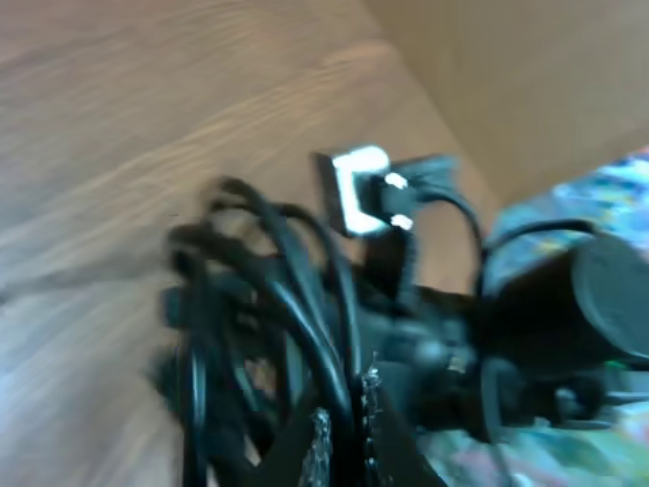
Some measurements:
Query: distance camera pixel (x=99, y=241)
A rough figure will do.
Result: 37 cm.
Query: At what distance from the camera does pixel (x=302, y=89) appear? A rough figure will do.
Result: 61 cm.
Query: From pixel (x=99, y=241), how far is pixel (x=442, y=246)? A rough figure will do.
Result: 50 cm.
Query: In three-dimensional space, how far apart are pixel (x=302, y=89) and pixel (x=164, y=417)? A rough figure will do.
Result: 45 cm.
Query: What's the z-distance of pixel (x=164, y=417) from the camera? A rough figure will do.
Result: 35 cm.
